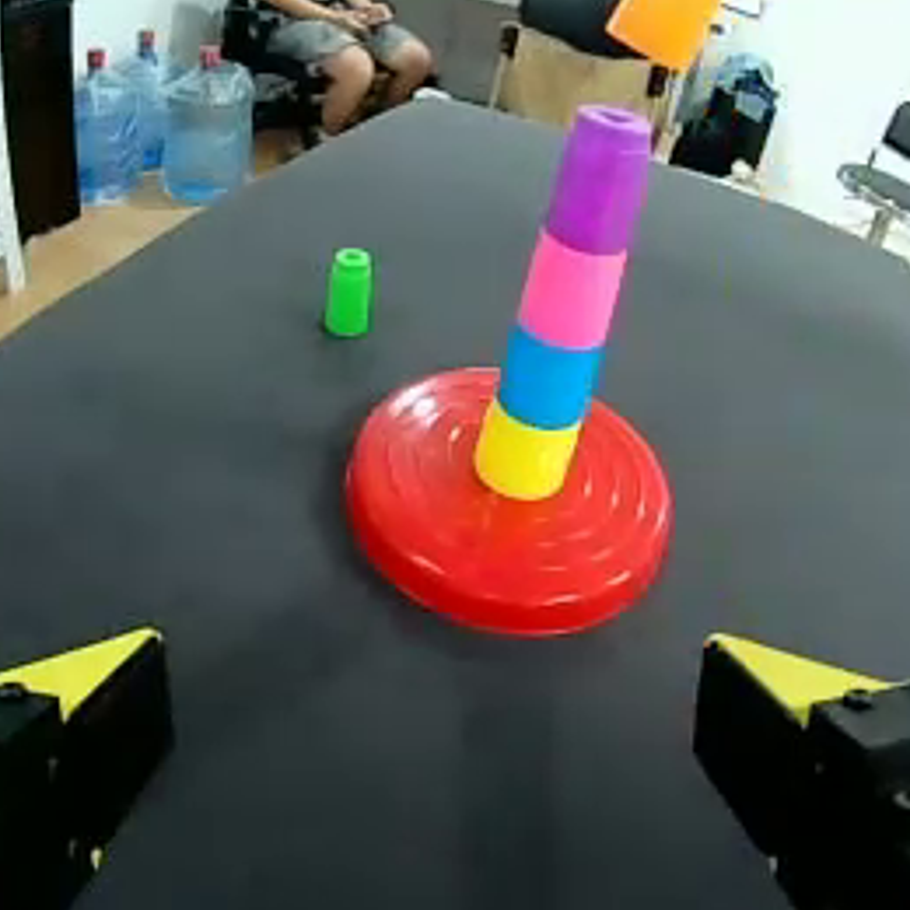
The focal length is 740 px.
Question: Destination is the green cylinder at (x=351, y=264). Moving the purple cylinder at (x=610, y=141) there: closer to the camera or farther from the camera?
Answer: farther

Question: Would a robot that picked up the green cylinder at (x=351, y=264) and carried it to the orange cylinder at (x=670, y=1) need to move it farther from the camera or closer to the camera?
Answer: closer

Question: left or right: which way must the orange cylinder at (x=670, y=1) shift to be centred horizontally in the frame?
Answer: left

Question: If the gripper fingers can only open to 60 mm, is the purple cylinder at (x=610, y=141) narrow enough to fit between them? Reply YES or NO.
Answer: YES

